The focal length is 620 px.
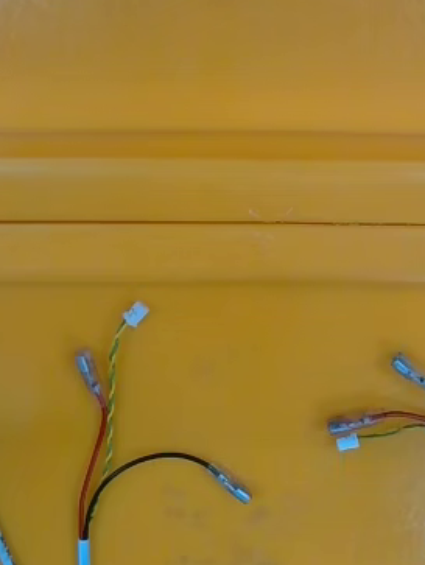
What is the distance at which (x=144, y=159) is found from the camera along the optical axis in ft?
0.51

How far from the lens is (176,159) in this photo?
15.4 centimetres

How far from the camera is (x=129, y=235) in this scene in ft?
0.51

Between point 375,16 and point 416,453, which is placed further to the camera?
point 416,453

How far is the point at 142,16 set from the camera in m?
0.20

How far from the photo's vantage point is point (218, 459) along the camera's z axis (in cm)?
24.2

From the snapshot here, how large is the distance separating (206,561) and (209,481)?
0.132 feet

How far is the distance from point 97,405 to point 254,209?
119 mm

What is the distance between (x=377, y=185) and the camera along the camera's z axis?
5.97 inches

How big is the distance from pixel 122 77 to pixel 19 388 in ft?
0.39

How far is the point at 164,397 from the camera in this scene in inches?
9.26

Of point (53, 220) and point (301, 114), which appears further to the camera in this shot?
point (301, 114)

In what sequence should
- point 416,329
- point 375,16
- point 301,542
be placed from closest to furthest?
point 375,16 < point 416,329 < point 301,542

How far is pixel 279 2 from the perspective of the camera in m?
0.20

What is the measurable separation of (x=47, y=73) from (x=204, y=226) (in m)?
0.09

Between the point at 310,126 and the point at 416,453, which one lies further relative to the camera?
the point at 416,453

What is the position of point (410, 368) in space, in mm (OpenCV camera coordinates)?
(74, 32, 229)

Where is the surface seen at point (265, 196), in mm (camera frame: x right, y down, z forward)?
(13, -20, 153)

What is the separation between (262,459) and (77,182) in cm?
14.1

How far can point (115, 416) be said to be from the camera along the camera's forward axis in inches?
9.33

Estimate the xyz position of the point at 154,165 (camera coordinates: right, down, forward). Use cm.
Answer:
(-1.4, -2.8, 15.2)

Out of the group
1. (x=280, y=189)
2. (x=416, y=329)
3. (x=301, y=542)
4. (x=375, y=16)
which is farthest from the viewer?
(x=301, y=542)

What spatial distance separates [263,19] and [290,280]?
0.306 ft
